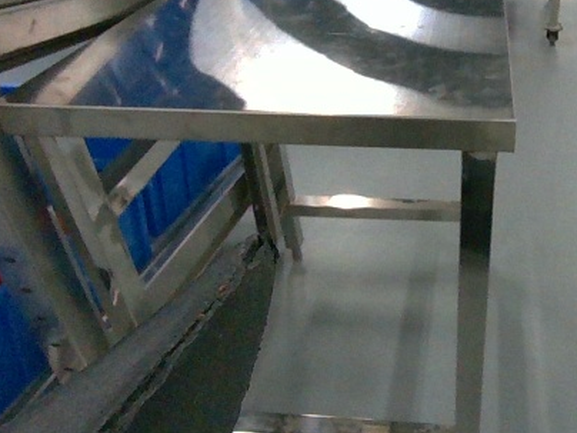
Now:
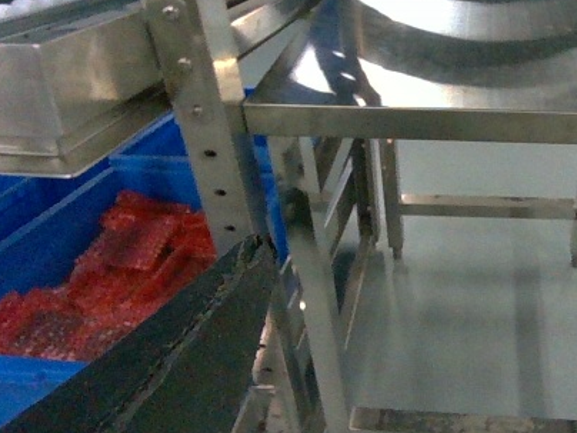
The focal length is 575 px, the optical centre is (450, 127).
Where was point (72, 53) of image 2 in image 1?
out of view
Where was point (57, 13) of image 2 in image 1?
out of view
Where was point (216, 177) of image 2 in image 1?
out of view
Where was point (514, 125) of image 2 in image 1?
[259, 126]
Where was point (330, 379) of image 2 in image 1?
hidden
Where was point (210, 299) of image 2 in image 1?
on the gripper
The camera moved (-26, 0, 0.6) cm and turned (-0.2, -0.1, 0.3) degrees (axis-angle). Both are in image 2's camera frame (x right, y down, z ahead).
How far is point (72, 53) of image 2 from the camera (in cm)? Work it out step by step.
In image 1: out of view, so can't triangulate
Estimated depth ≈ 40.6 cm
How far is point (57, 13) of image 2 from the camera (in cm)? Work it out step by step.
In image 1: out of view, so can't triangulate
Estimated depth ≈ 69.3 cm
